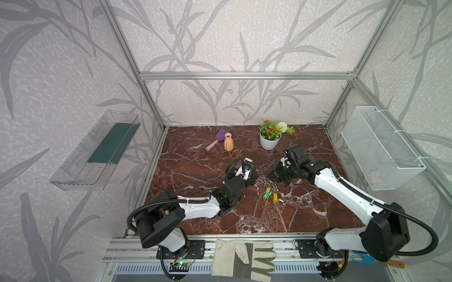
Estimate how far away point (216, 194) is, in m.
0.657
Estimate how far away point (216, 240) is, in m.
0.770
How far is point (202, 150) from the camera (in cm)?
110.2
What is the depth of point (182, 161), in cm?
104.8
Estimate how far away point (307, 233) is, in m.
0.808
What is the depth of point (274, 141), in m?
1.027
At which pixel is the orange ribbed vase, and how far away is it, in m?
(228, 144), 1.034 m
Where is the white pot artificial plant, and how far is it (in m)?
(270, 133), 0.993 m
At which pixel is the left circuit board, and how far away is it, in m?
(180, 265), 0.715 m
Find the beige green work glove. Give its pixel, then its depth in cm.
(236, 258), 72.2 cm
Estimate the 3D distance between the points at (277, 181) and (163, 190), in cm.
60.5
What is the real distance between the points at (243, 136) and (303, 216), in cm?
59.0
